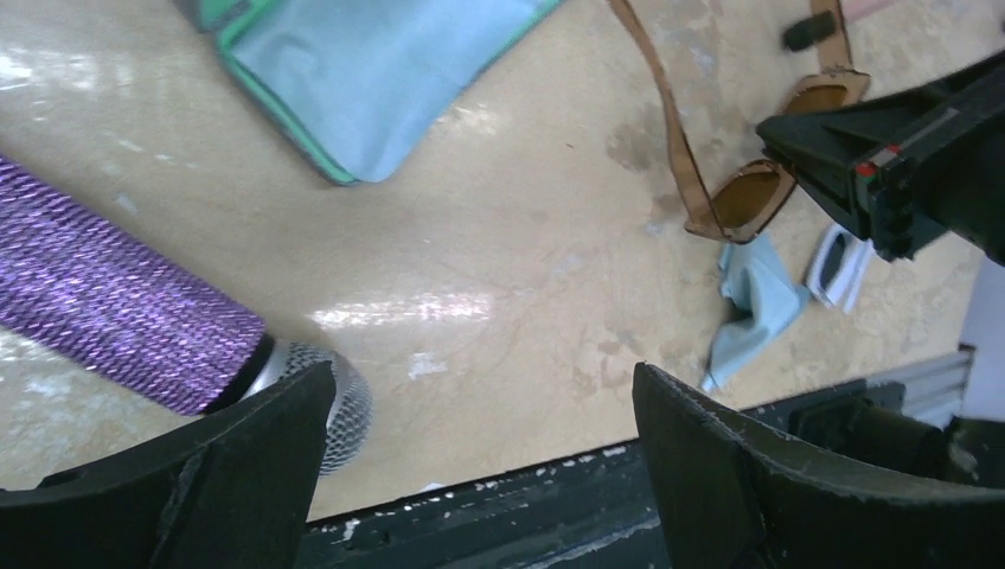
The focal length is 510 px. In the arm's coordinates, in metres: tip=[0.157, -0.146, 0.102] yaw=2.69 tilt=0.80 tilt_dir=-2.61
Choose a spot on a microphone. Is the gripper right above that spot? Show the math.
Microphone: pixel (98, 299)
Where the gripper would land: (384, 303)
Offset right in the picture ~ -0.095 m
Offset up in the picture ~ 0.019 m
Picture right, in the arm's axes = (cos(yaw), sin(yaw)) = (cos(2.69), sin(2.69)) = (-0.900, 0.436)
Picture up, in the arm's axes = (-sin(yaw), cos(yaw)) = (-0.436, -0.900)
Move = offset right * picture right + offset up * picture up = -0.095 * (-0.900, 0.436) + 0.019 * (-0.436, -0.900) = (0.077, -0.059) m
Target = tip + move = (0.157, -0.146) + (0.077, -0.059) = (0.234, -0.205) m
Distance to move = sqrt(0.077**2 + (-0.059)**2) = 0.097 m
Lined up (within 0.02 m)? 0.097 >= 0.02, so no
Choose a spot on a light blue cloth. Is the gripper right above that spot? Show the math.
Light blue cloth: pixel (759, 287)
Where the gripper would land: (384, 303)
Offset right in the picture ~ 0.232 m
Offset up in the picture ~ -0.009 m, after correcting for the viewing angle (in raw pixels, the point is above the landing spot)
Picture right, in the arm's axes = (cos(yaw), sin(yaw)) = (cos(2.69), sin(2.69)) = (-0.900, 0.436)
Picture up, in the arm's axes = (-sin(yaw), cos(yaw)) = (-0.436, -0.900)
Move = offset right * picture right + offset up * picture up = 0.232 * (-0.900, 0.436) + (-0.009) * (-0.436, -0.900) = (-0.205, 0.109) m
Target = tip + move = (0.157, -0.146) + (-0.205, 0.109) = (-0.048, -0.037) m
Distance to move = sqrt((-0.205)**2 + 0.109**2) = 0.232 m
Lined up (within 0.02 m)? 0.232 >= 0.02, so no
